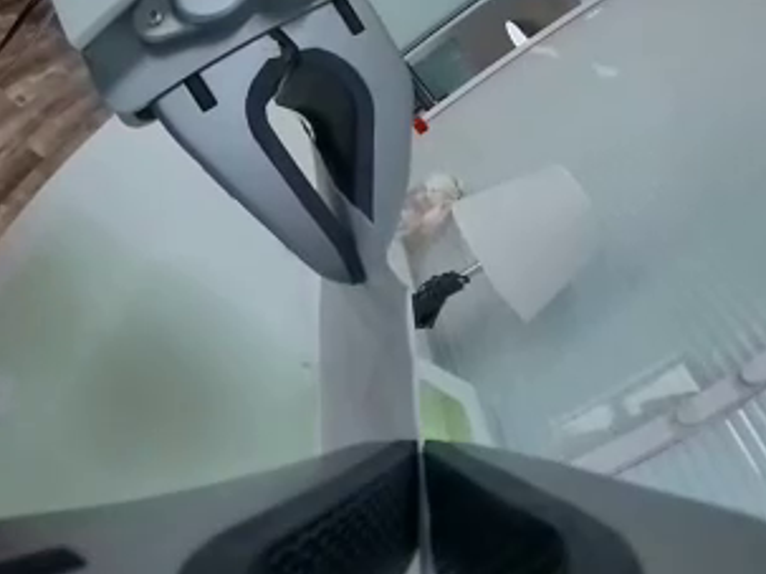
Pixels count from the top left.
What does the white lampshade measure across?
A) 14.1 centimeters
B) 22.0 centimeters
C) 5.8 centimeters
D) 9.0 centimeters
A
